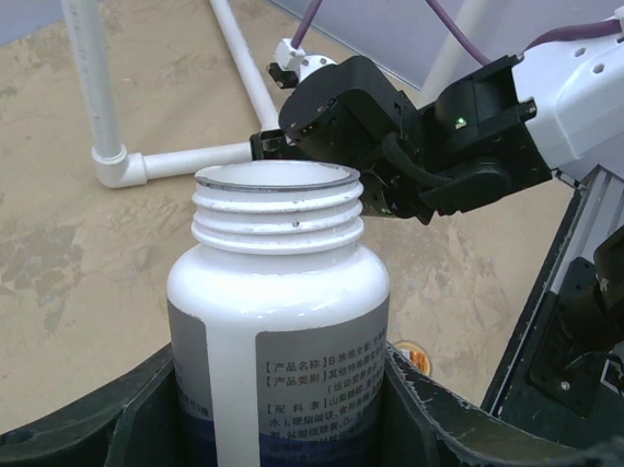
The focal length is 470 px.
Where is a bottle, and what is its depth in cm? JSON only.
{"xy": [277, 317], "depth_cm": 8.8}
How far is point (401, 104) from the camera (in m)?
0.32
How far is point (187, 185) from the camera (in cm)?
53.2
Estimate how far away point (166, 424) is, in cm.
10.4
